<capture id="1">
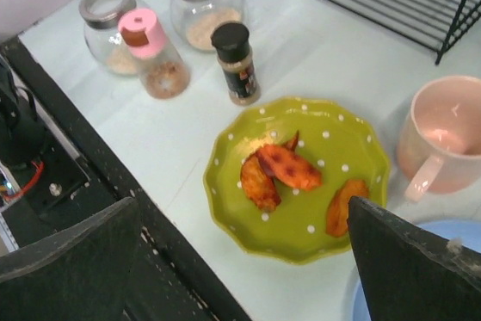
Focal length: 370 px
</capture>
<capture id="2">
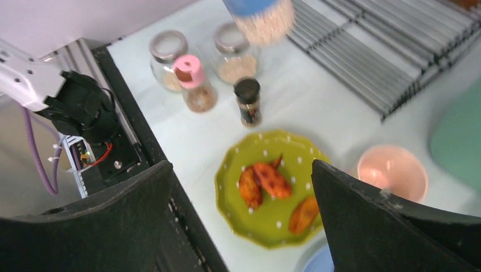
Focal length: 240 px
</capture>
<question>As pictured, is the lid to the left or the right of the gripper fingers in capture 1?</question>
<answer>Left</answer>
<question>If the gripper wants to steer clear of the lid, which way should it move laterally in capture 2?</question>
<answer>Right</answer>
